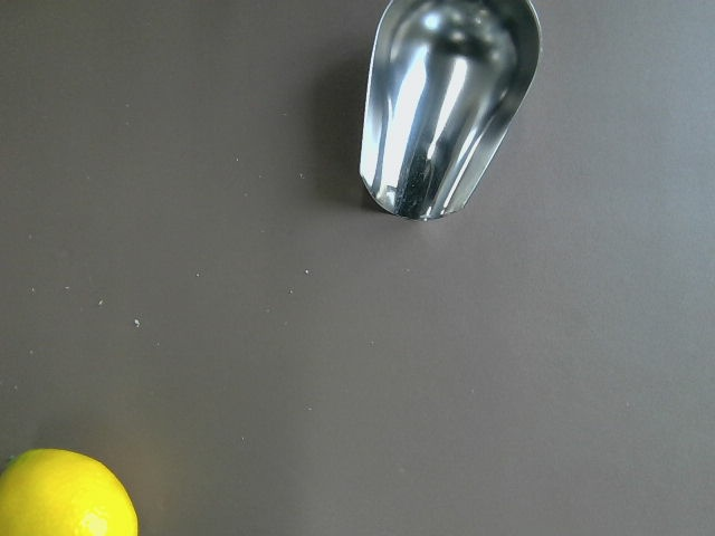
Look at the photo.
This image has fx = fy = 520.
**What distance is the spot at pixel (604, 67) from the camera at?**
It's roughly 35 cm from the lens.

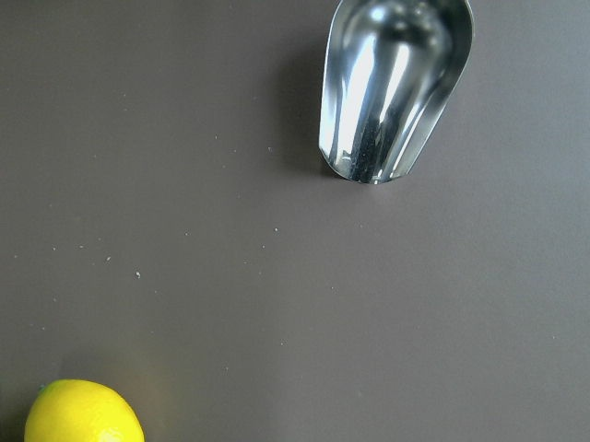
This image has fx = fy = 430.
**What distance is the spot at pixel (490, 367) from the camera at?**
It's roughly 32 cm from the lens.

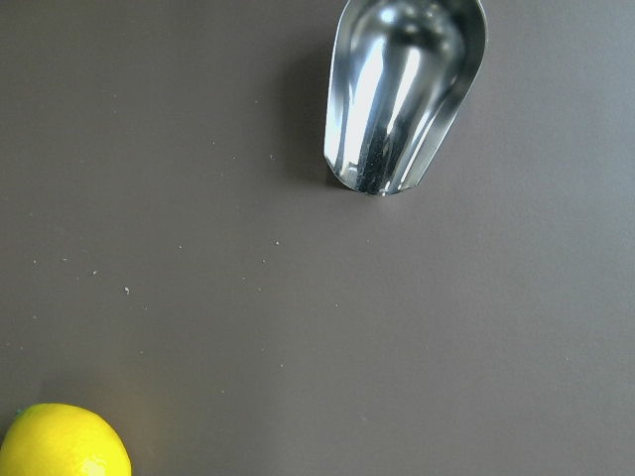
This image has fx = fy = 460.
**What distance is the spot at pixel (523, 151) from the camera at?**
It's roughly 33 cm from the lens.

